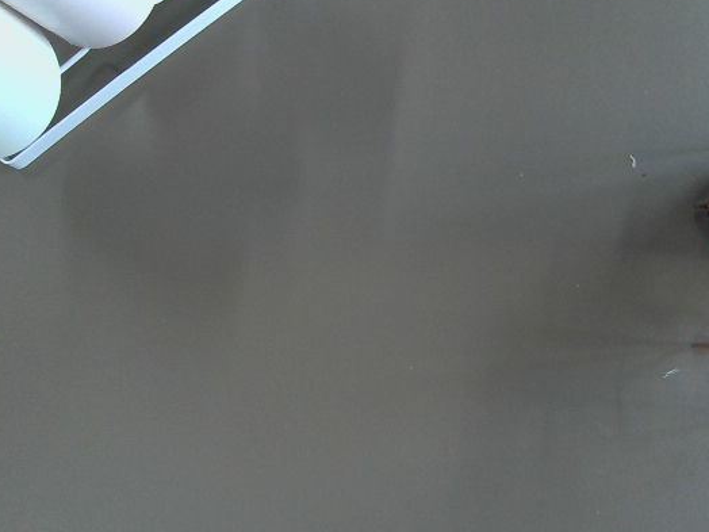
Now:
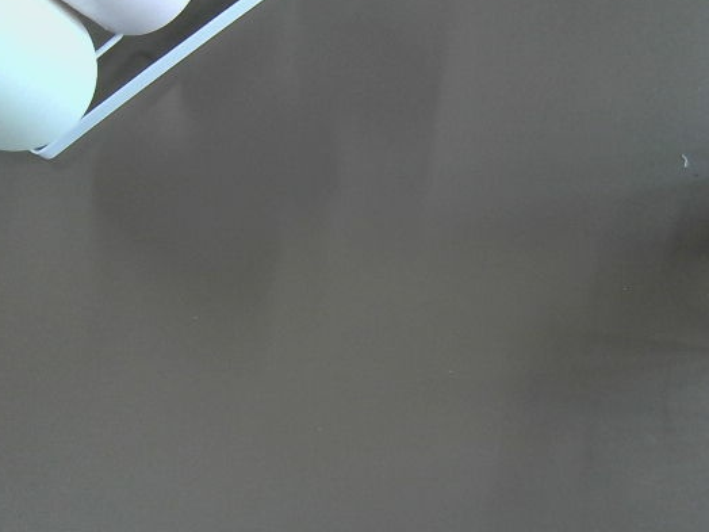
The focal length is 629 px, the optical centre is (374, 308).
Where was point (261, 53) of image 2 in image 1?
[225, 64]
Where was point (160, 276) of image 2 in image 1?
[129, 280]
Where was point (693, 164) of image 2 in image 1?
[640, 164]
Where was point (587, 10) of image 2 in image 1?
[537, 19]
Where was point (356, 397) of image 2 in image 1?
[322, 394]
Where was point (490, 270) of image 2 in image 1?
[449, 269]
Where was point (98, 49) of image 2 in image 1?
[63, 64]
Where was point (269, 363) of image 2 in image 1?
[237, 362]
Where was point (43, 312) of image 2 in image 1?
[16, 316]
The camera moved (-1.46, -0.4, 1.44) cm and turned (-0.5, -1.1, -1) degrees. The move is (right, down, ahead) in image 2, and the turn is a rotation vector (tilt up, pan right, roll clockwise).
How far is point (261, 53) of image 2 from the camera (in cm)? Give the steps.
Match in image 1: (225, 64)
Lens distortion: small
Corrected for the turn = (225, 64) rotated by (0.5, 1.1, 1) degrees = (242, 56)
Parallax in x = 242 - 261 = -19 px
Pixels from centre = 242 - 374 = -132 px
Depth = (focal length * move right - pixels from centre * move ahead) / parallax = (629 * (-1.46) - (-132) * 1.44) / (-19) = (-918.34 - (-190.08)) / (-19) = -728.26 / (-19) = 38.3 cm
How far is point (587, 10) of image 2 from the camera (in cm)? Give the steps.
Match in image 1: (537, 19)
Lens distortion: small
Corrected for the turn = (537, 19) rotated by (0.5, 1.1, 1) degrees = (556, 14)
Parallax in x = 556 - 587 = -31 px
Pixels from centre = 556 - 374 = 182 px
Depth = (focal length * move right - pixels from centre * move ahead) / parallax = (629 * (-1.46) - 182 * 1.44) / (-31) = (-918.34 - 262.08) / (-31) = -1180.42 / (-31) = 38.1 cm
